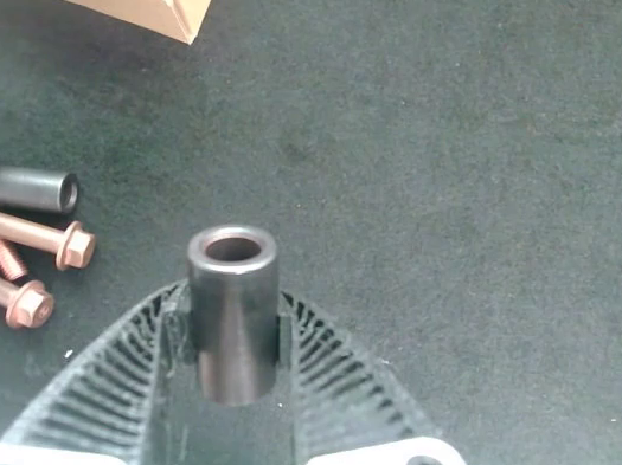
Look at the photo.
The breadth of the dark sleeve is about 0.02 metres.
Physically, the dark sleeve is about 0.04 metres in length.
